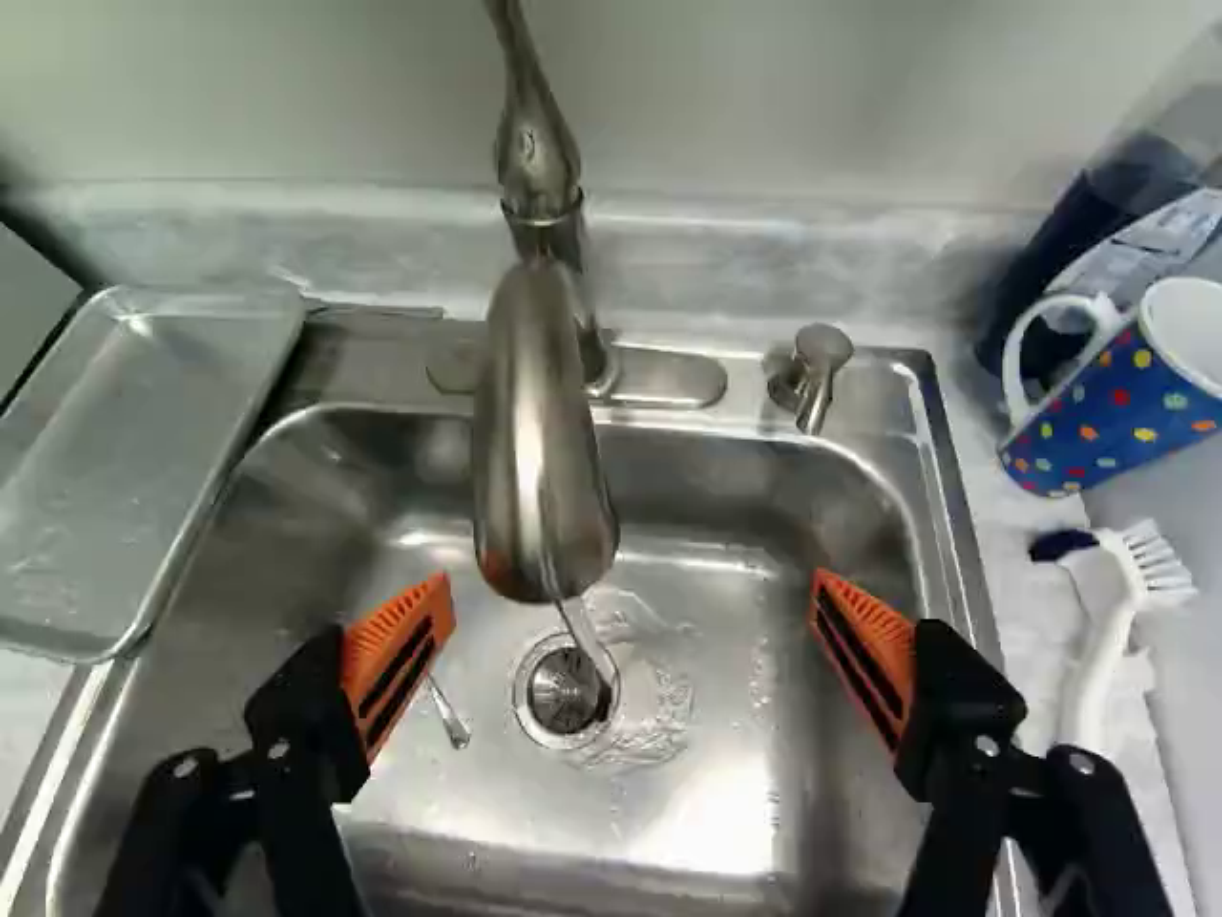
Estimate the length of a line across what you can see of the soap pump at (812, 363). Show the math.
True span: about 7.3 cm
Opposite edges: (792, 412), (828, 325)
Span in the image = sqrt((828 - 792)^2 + (412 - 325)^2) = 94 px
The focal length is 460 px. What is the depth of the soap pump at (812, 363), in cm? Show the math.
Distance from the camera = focal length * true span / span in the image = 460 * 7.3 / 94 = 35.7 cm
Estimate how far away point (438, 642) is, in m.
0.172
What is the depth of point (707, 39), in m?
0.272
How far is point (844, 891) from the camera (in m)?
0.358
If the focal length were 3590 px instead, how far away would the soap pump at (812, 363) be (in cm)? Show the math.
Distance from the camera = focal length * true span / span in the image = 3590 * 7.3 / 94 = 278.8 cm
